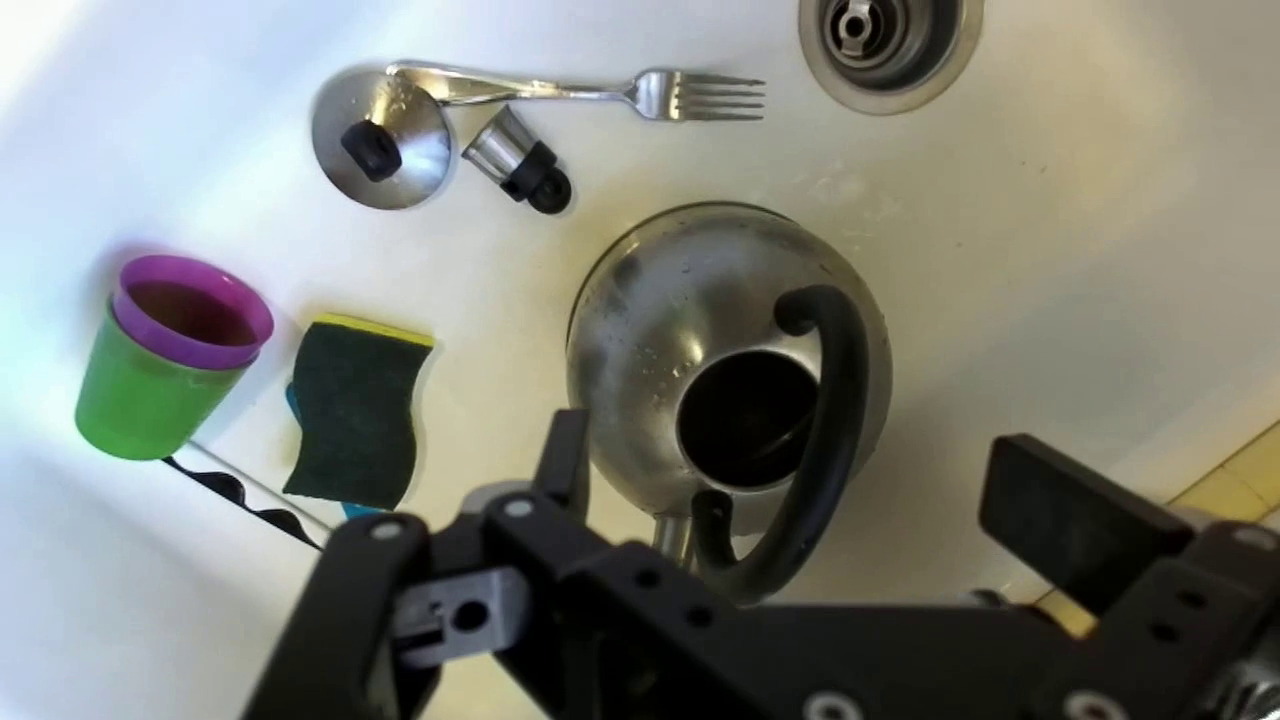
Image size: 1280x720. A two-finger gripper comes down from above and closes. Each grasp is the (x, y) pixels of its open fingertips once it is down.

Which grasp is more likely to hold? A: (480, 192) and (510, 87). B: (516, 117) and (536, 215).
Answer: A

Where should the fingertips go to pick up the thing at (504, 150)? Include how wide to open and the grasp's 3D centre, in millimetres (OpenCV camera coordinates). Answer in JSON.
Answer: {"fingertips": [[495, 202], [559, 131]], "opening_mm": 56, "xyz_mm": [-69, -115, 429]}

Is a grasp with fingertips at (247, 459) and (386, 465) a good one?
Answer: No

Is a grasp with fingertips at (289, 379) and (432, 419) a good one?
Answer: Yes

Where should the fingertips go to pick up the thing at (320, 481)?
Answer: [[288, 394], [434, 418]]

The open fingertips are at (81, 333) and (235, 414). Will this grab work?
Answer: Yes

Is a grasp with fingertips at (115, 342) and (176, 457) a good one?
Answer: No

